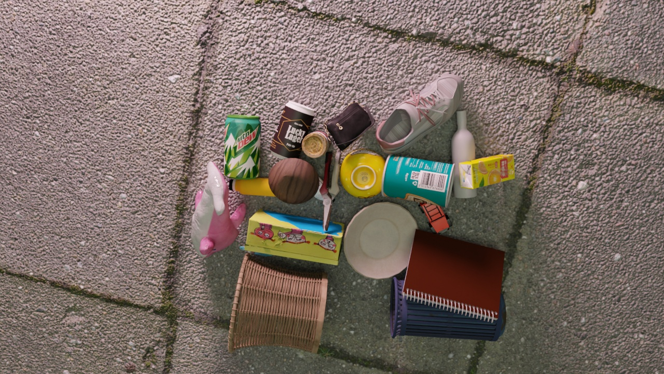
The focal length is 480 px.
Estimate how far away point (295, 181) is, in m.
1.077
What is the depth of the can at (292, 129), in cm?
110.3
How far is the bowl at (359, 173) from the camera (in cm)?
110.9
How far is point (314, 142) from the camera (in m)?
1.058
